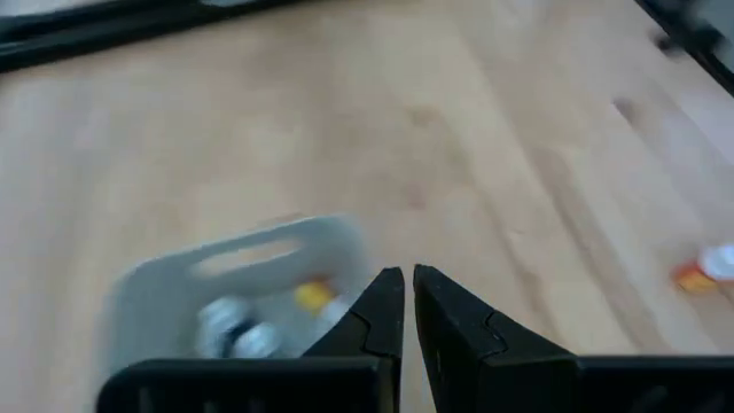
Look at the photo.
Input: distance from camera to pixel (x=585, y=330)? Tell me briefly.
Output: From the lens, pixel (x=585, y=330) is about 24.0 cm away.
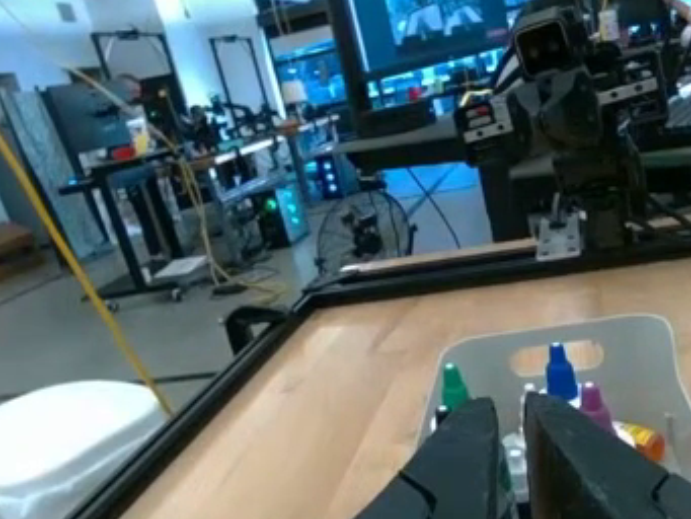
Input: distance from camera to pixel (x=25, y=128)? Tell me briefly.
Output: From the lens, pixel (x=25, y=128) is about 419.5 cm away.
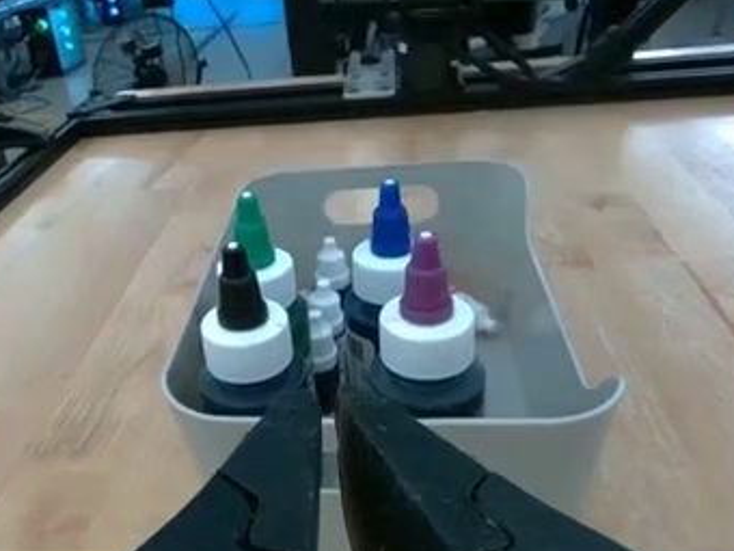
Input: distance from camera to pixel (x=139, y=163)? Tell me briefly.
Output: From the lens, pixel (x=139, y=163) is about 62.8 cm away.
